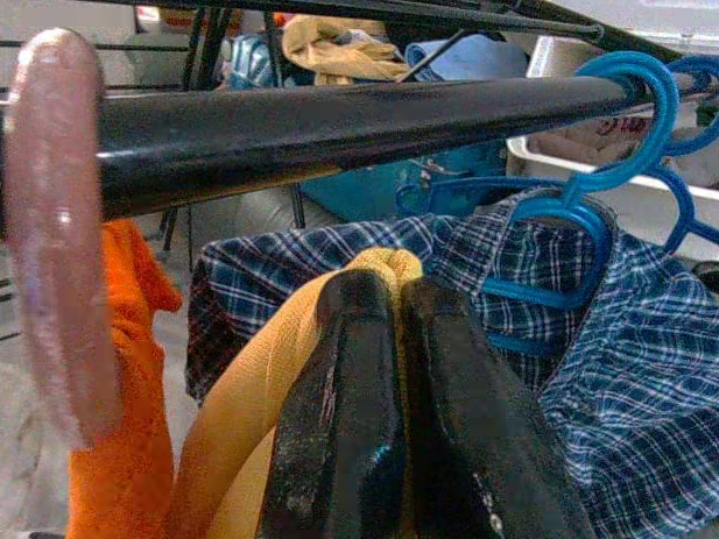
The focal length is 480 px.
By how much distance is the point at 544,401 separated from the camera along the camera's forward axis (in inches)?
10.14

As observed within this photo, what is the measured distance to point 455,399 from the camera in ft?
0.20

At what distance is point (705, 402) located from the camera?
9.19 inches

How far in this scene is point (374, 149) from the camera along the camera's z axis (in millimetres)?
109

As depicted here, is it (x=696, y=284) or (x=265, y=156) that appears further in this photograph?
(x=696, y=284)

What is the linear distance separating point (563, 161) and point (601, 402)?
560 millimetres

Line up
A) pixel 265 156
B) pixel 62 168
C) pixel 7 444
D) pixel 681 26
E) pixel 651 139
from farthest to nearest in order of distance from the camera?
pixel 7 444 > pixel 681 26 > pixel 651 139 > pixel 265 156 > pixel 62 168

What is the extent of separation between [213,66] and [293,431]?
106.0 centimetres

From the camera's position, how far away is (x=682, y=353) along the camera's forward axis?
9.22 inches

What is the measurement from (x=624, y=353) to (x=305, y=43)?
2.581 ft

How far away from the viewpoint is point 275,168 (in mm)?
98

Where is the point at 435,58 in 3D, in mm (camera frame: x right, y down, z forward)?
(120, -335, 746)

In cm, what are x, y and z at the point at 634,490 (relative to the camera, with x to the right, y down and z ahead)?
(14.2, 11.4, 24.2)

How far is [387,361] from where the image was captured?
0.07m

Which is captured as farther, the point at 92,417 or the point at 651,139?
the point at 651,139

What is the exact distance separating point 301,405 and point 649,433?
0.792 feet

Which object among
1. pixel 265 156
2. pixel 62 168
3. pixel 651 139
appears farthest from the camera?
pixel 651 139

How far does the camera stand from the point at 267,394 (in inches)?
4.33

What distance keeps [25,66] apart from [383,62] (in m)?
0.82

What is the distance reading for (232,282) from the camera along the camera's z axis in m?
0.24

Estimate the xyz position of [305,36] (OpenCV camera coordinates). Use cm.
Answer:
(-9.7, -41.9, 84.5)

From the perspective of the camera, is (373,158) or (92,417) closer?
(92,417)
